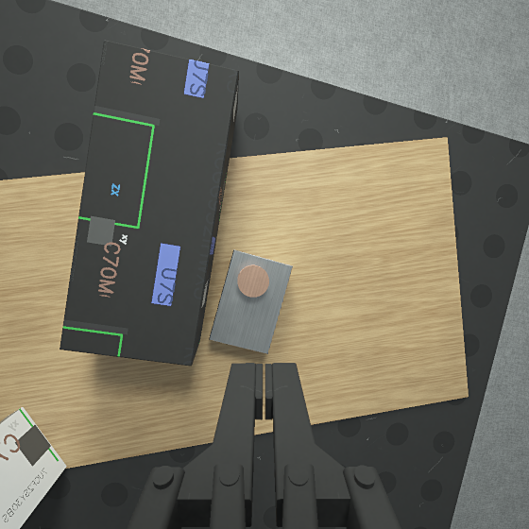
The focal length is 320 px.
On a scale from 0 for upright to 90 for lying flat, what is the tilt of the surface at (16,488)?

0°

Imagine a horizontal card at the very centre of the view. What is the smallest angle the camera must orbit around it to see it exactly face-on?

7°

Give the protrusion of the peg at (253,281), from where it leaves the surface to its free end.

0.007 m

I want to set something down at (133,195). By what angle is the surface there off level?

0°

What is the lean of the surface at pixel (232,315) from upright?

90°

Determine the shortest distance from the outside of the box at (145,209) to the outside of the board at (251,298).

0.007 m

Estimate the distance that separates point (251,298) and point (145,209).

0.098 m

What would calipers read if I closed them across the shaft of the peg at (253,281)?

0.023 m

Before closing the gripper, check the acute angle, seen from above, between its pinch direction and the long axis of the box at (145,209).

80°

